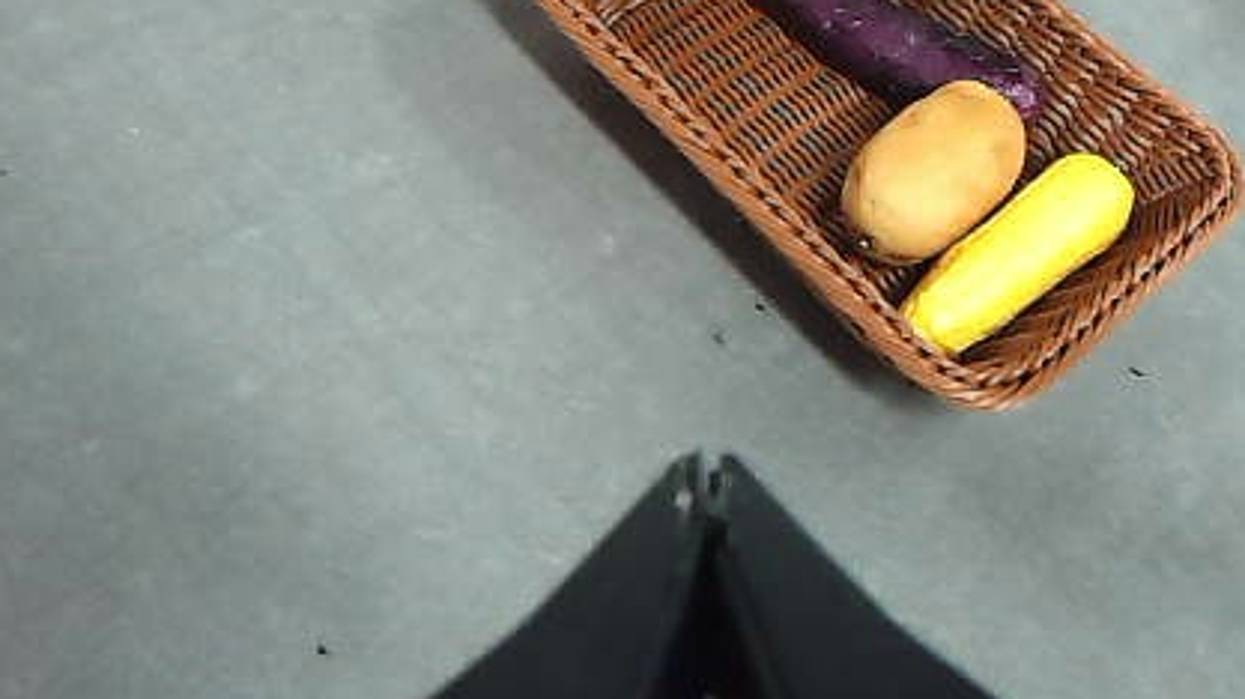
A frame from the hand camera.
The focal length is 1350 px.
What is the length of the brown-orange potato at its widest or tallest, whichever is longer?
0.088 m
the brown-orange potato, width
0.057 m
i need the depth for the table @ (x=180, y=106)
0.588 m
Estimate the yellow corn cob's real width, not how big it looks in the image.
0.038 m
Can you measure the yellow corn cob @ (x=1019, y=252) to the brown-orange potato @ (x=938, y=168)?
0.047 m
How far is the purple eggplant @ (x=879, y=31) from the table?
0.309 m
